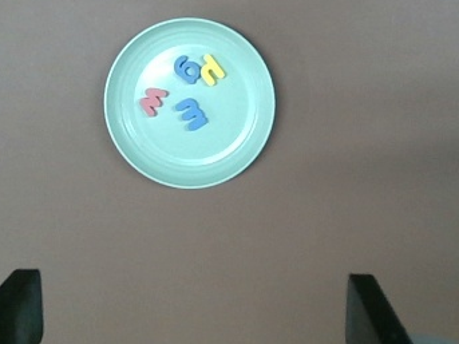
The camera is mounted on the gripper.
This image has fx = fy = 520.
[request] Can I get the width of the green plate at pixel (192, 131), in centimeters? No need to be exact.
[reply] 20
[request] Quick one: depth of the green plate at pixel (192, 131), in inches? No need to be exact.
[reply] 25
